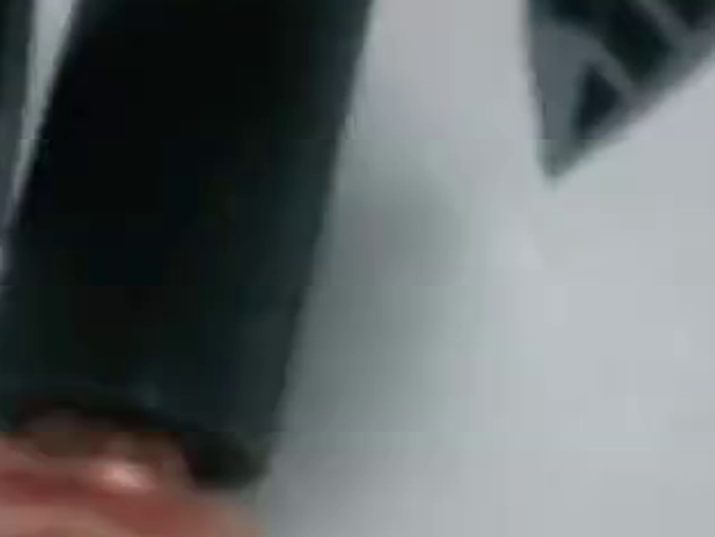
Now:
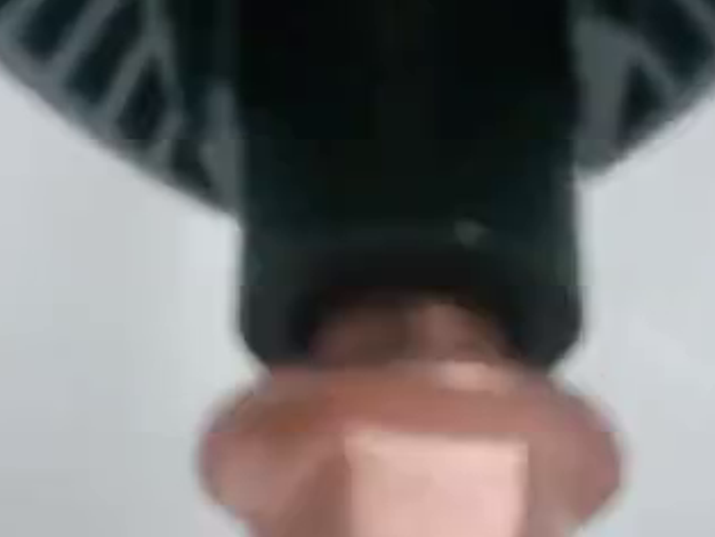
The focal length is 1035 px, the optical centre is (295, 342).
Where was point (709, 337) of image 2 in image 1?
out of view
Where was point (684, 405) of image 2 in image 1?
out of view
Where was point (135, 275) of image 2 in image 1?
hidden
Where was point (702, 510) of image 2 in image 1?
out of view
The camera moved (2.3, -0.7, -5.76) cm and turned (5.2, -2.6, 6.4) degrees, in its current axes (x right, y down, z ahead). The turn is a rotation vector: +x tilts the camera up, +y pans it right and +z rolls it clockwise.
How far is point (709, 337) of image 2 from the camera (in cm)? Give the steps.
Match in image 1: out of view, so can't triangulate
Estimated depth ≈ 19.2 cm
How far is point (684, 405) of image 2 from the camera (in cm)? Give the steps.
Match in image 1: out of view, so can't triangulate
Estimated depth ≈ 19.5 cm
